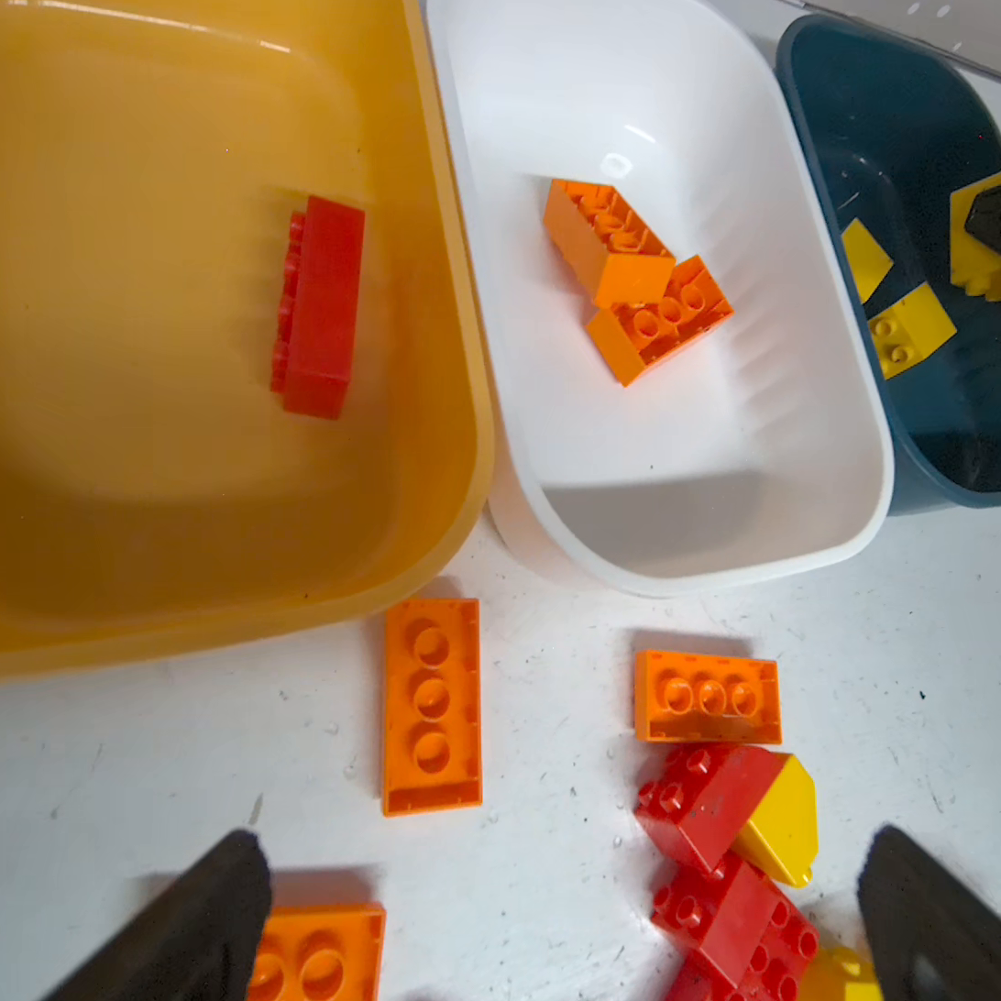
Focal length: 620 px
Input: Of two statements, 'the adjoining white tub at <707, 479> is left of the centre' and 'the adjoining white tub at <707, 479> is right of the centre', which is false, the first or the second?
Output: the first
Input: Reading the photo left to right like a line of English text, do you come to the adjoining white tub at <707, 479> after or before the photo's centre?
Output: after
